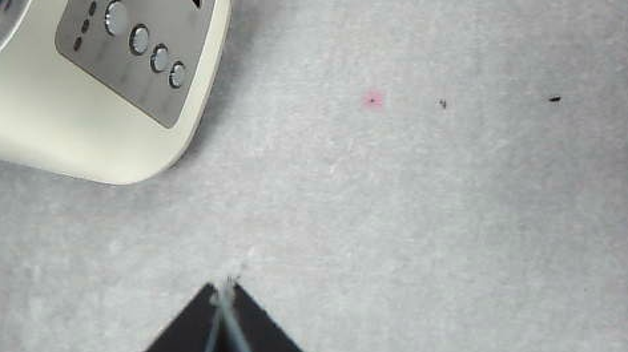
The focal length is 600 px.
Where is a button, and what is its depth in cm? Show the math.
Pixel: (116, 19)
Endpoints: (116, 0), (116, 35)
Size in pixels = 35 − 0 = 35 px
True size ≈ 1.4 cm
Depth = focal length × true size ÷ size in pixels = 600 × 1.4 ÷ 35 = 24.0 cm
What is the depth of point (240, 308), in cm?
11.4
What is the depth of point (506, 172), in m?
0.308
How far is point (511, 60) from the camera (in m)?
0.318
